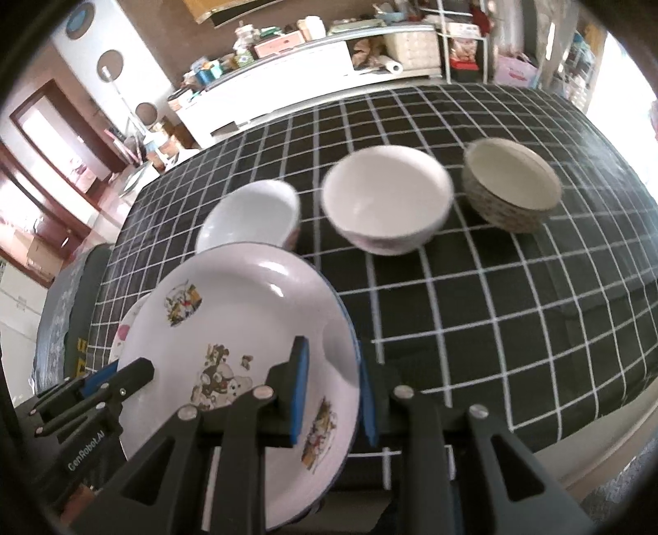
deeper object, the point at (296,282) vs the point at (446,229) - the point at (446,229)
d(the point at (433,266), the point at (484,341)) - 8cm
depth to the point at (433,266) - 21cm
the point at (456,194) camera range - 24cm
